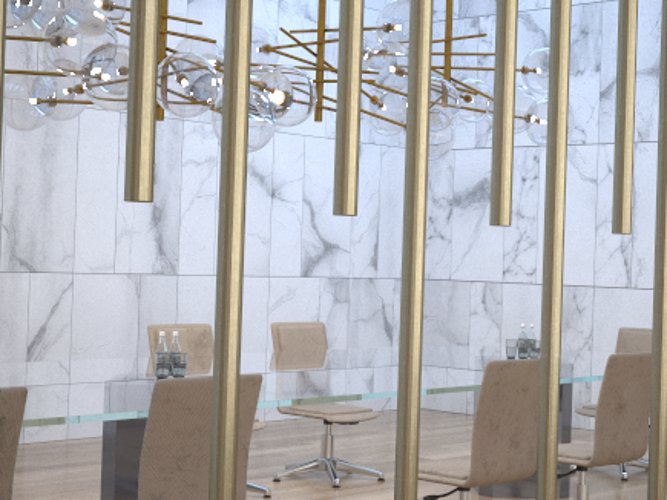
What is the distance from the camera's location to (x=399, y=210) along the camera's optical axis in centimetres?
1295

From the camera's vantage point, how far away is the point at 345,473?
357 inches

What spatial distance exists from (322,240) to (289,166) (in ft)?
2.52

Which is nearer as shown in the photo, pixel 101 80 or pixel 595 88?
pixel 101 80

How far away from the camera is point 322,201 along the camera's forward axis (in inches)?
480

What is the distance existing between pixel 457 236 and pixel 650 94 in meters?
2.41

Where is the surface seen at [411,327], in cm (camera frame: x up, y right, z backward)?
(-8, 8, -134)

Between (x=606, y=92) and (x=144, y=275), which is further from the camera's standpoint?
(x=606, y=92)

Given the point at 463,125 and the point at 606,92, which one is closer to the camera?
the point at 606,92

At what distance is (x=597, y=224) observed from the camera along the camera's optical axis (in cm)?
1178

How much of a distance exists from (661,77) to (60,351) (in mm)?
8964

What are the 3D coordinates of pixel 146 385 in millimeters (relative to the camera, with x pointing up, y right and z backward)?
(-601, -826, -6079)

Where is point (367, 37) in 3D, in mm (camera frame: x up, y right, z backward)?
(1293, 207, -8272)

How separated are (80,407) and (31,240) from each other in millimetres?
5083

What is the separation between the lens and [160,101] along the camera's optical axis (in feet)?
19.1

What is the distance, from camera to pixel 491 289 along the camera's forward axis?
1257 cm

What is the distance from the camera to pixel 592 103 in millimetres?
11847

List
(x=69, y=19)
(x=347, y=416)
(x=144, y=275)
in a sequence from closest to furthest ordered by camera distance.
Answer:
1. (x=69, y=19)
2. (x=347, y=416)
3. (x=144, y=275)

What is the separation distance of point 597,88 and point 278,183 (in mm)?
2913

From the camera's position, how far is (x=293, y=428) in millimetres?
11337

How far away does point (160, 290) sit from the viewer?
1092 centimetres

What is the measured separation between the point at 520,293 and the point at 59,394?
7311 millimetres

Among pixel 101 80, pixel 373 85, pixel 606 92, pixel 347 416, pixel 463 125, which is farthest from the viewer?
pixel 463 125
